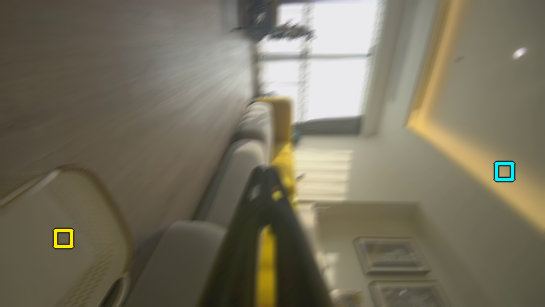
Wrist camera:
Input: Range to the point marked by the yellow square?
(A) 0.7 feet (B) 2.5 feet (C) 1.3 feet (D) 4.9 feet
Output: C
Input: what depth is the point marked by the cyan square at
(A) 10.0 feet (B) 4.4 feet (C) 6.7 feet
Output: C
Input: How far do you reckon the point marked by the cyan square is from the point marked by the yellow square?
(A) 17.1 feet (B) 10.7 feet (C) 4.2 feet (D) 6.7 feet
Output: B
